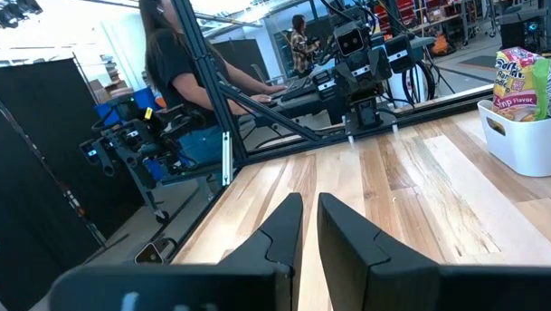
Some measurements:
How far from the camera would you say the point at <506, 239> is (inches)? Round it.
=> Its depth is about 12 inches.
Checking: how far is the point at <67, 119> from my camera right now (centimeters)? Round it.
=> That's 296 centimeters.
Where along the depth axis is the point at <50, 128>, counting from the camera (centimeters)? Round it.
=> About 277 centimeters from the camera.
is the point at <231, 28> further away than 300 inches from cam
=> no
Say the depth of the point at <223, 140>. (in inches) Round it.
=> Somewhere near 31 inches.
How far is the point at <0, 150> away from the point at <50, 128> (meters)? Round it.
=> I get 0.47 meters.
